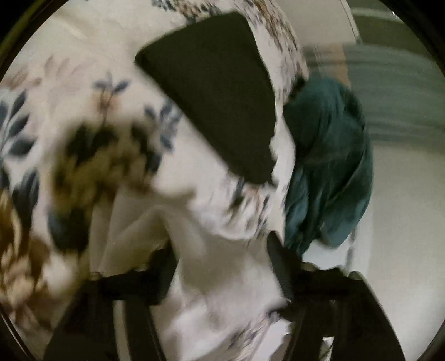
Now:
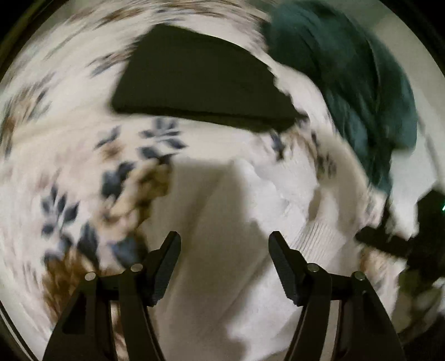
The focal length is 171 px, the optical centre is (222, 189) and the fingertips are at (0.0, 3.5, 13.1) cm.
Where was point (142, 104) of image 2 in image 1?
[167, 76]
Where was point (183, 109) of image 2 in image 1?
[193, 111]
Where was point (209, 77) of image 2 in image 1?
[234, 98]
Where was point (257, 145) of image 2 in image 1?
[224, 185]
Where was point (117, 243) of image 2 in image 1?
[58, 215]
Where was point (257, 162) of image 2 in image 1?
[215, 201]
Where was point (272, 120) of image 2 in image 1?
[249, 172]
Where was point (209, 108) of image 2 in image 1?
[214, 128]
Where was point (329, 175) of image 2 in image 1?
[257, 236]
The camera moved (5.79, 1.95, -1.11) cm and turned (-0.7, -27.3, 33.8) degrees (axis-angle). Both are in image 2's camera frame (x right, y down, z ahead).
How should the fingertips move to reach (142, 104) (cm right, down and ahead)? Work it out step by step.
In image 1: (167, 76)
Lens distortion: significant, but it mostly cancels in the depth
With the camera's turn undone = (167, 76) rotated by (0.7, 27.3, -33.8) degrees = (197, 108)
Disparity in x = 197 − 142 = 55 px
Pixels from centre = 197 − 222 = -25 px
Depth = (focal length × move right − pixels from centre × move ahead) ÷ disparity = (171 × 5.79 − (-25) × (-1.11)) ÷ 55 = (990.09 − 27.75) ÷ 55 = 962.34 ÷ 55 = 17.5 cm
Right of the camera ≈ -9.8 cm
Down from the camera ≈ -10.6 cm
Offset = (right, down, depth) − fingertips = (-9.8, -10.6, 17.5) − (0.0, 3.5, 13.1) = (-9.8, -14.1, 4.4) cm
Would closing now pinch that exact spot? no
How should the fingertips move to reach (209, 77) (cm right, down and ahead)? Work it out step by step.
In image 1: (234, 98)
Lens distortion: significant, but it mostly cancels in the depth
With the camera's turn undone = (234, 98) rotated by (0.7, 27.3, -33.8) degrees = (258, 73)
Disparity in x = 258 − 209 = 49 px
Pixels from centre = 258 − 222 = 36 px
Depth = (focal length × move right − pixels from centre × move ahead) ÷ disparity = (171 × 5.79 − 36 × (-1.11)) ÷ 49 = (990.09 − (-39.96)) ÷ 49 = 1030.05 ÷ 49 = 21.0 cm
Right of the camera ≈ -1.8 cm
Down from the camera ≈ -16.4 cm
Offset = (right, down, depth) − fingertips = (-1.8, -16.4, 21.0) − (0.0, 3.5, 13.1) = (-1.8, -19.9, 7.9) cm
Would closing now pinch that exact spot? no
